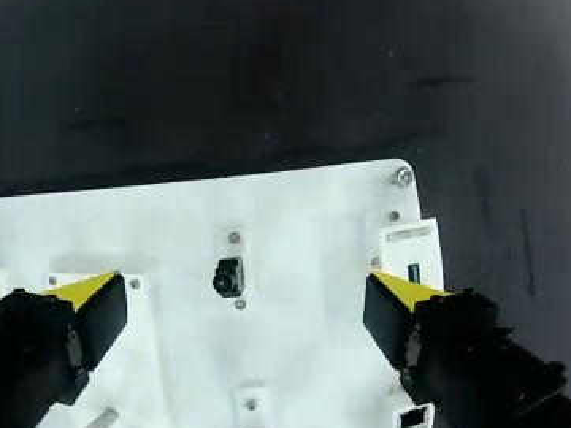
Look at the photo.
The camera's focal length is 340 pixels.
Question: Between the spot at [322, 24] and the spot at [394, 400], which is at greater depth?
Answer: spot at [322, 24]

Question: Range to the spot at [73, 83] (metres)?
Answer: 0.169

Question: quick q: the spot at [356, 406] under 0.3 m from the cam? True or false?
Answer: true

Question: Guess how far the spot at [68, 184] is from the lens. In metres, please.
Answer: 0.163

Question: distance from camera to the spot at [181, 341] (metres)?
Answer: 0.152

